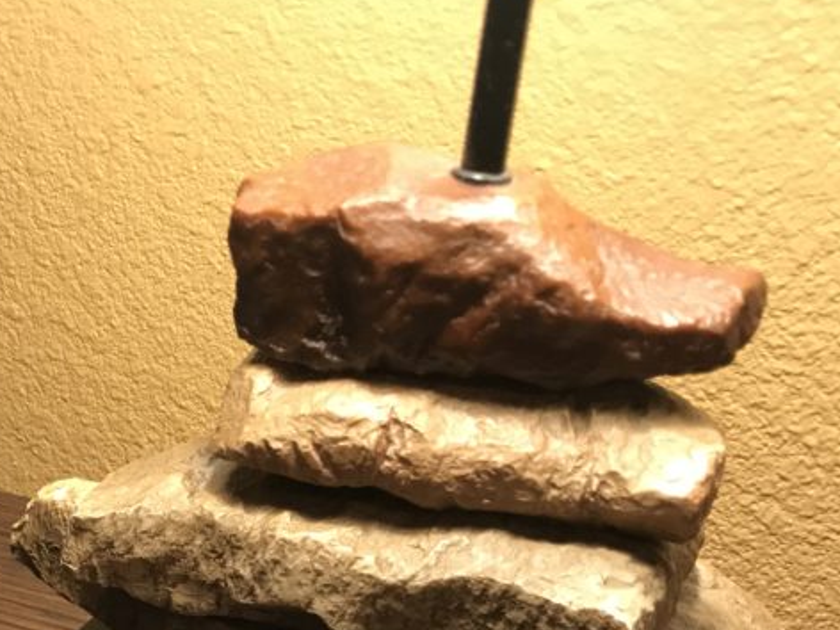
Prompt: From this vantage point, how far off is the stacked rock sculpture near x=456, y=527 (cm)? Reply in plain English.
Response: The stacked rock sculpture near x=456, y=527 sits 66.4 centimeters from the camera.

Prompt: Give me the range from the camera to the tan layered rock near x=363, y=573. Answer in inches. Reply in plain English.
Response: The tan layered rock near x=363, y=573 sits 26.0 inches from the camera.

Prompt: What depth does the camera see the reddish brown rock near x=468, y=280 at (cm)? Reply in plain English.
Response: Seen from the camera, the reddish brown rock near x=468, y=280 lies at a depth of 63.5 centimeters.

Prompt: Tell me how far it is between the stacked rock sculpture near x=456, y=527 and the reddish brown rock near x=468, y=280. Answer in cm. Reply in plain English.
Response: The real-world distance between the stacked rock sculpture near x=456, y=527 and the reddish brown rock near x=468, y=280 is approximately 7.5 centimeters.

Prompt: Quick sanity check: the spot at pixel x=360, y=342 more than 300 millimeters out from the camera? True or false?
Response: true

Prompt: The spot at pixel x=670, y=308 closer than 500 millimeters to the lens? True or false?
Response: false

